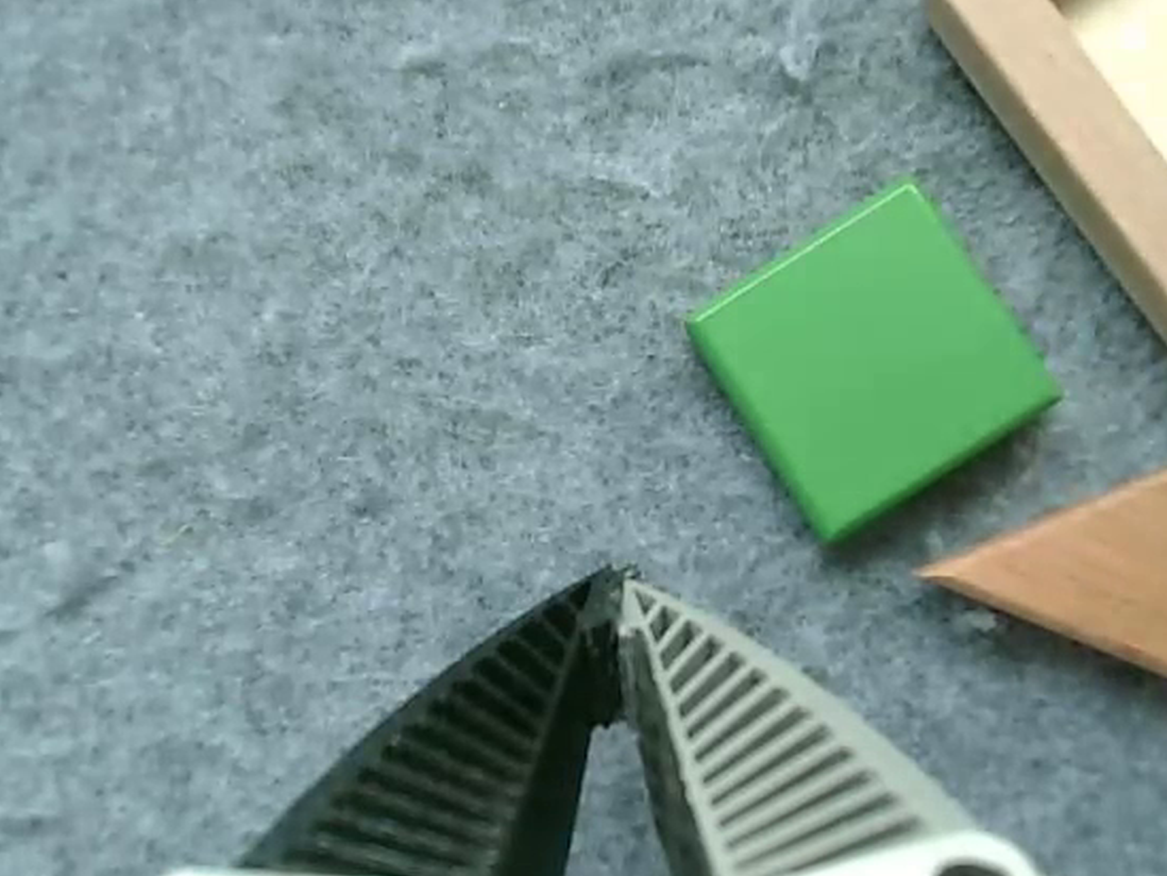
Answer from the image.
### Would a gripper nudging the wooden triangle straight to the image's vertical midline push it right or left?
left

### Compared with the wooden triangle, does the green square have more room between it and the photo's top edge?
no

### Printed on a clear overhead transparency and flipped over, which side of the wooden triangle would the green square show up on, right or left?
right

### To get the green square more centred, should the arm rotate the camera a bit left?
no

